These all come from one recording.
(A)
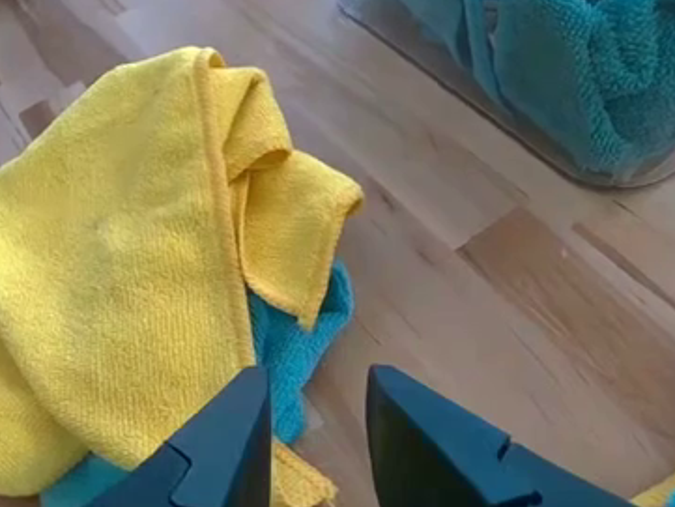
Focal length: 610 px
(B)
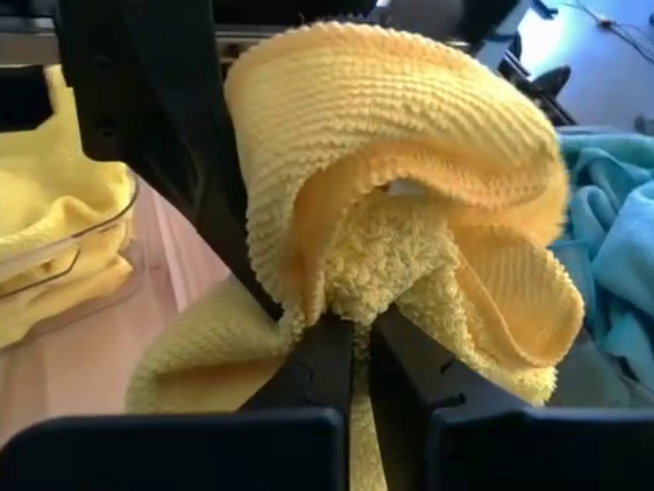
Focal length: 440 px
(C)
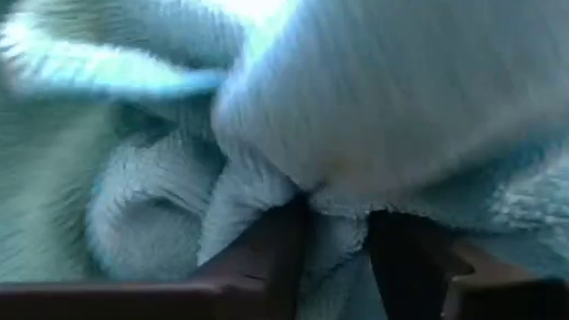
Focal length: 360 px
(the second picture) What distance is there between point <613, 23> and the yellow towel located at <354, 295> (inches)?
157.6 inches
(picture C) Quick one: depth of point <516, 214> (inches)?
3.0 inches
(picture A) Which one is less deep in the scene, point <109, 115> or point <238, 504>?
point <238, 504>
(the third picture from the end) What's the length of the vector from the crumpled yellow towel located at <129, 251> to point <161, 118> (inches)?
2.3 inches
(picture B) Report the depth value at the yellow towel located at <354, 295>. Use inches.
3.7 inches
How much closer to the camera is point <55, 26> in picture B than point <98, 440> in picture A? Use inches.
3.6 inches
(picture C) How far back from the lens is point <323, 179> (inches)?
3.4 inches
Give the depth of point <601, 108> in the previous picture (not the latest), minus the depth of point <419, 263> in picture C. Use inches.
94.7 inches
